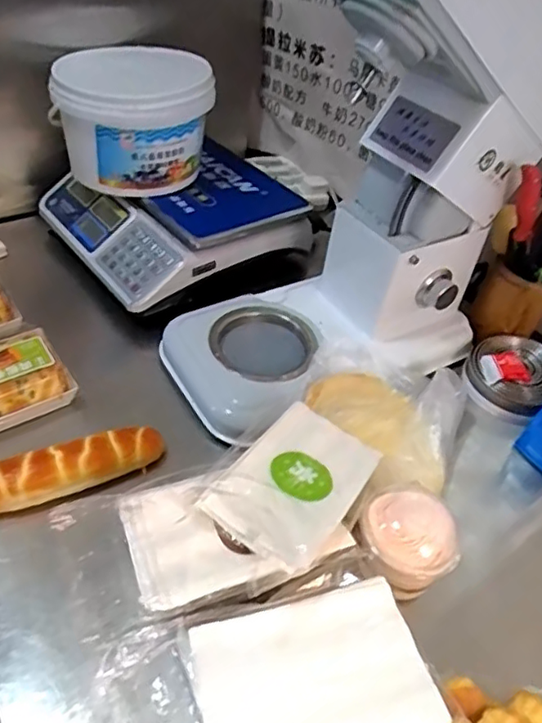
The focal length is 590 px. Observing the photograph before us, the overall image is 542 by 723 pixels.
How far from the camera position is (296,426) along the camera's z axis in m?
0.619

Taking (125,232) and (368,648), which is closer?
(368,648)

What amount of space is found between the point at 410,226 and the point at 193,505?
1.364ft

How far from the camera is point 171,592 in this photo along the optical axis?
0.490 m

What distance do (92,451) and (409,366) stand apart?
407mm

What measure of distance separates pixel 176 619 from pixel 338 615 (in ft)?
0.429

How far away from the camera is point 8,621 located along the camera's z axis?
0.536 metres

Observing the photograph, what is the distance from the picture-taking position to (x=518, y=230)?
29.46 inches

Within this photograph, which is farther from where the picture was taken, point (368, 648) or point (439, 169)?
point (439, 169)

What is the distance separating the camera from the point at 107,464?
626 mm

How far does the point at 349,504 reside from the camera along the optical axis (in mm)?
559

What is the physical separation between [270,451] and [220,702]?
0.690ft

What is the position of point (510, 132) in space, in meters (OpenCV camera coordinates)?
(0.265, -0.254, 0.653)

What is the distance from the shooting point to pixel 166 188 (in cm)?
85.4

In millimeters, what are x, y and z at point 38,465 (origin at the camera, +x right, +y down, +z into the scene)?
(-236, 104, 599)

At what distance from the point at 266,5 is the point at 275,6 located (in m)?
0.025

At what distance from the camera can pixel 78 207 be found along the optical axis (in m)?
0.900

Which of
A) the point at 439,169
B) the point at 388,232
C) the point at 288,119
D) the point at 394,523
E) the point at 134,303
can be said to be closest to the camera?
the point at 394,523

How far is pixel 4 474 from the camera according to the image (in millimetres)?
588

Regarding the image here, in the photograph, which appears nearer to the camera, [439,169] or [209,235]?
[439,169]

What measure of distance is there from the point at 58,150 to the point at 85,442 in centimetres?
57.4

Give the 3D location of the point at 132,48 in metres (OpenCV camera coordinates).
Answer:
(-0.213, -0.480, 0.860)

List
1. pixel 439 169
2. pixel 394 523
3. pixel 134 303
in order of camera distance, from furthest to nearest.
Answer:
pixel 134 303 → pixel 439 169 → pixel 394 523
